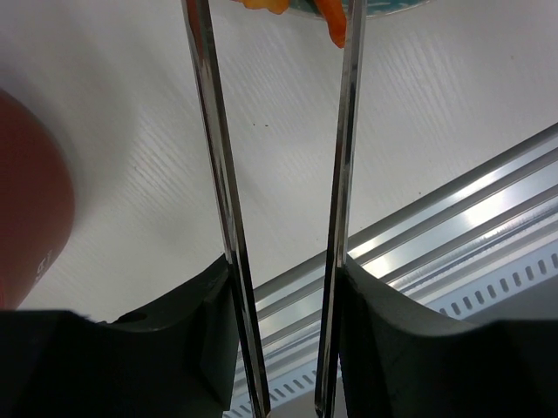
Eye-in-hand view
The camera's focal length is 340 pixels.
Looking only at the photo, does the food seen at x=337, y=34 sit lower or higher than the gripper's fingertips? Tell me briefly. The food seen at x=337, y=34 is higher in the photo.
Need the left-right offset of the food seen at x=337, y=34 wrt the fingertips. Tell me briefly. My estimate is 0.9 inches to the right.
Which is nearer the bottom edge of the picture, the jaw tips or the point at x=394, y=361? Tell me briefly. The point at x=394, y=361 is nearer the bottom of the picture than the jaw tips.
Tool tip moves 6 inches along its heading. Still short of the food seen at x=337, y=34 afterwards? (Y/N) N
